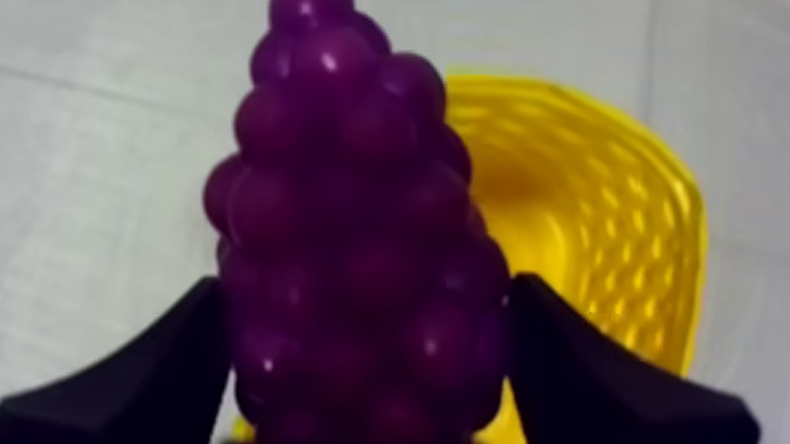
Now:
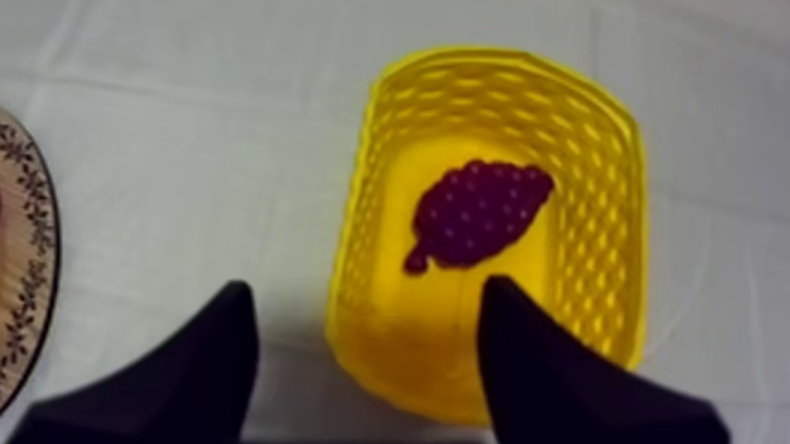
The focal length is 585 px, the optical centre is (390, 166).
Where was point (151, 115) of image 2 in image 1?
[71, 115]
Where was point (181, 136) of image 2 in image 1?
[104, 144]
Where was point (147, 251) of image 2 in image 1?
[63, 292]
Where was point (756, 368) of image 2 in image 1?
out of view
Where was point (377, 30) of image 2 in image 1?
[361, 4]
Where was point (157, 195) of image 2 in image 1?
[75, 220]
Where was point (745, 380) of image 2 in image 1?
out of view
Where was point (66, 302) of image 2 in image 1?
out of view
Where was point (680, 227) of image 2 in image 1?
[725, 287]
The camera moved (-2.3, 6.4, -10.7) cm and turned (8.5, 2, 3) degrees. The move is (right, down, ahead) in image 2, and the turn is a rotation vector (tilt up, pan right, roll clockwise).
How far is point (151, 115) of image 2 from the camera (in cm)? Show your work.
Same point in image 1: (71, 115)
Lens distortion: too large to triangulate
Depth by eye ≈ 41.5 cm
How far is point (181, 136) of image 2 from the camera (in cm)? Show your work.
Same point in image 1: (104, 144)
Lens distortion: too large to triangulate
Depth by eye ≈ 41.1 cm
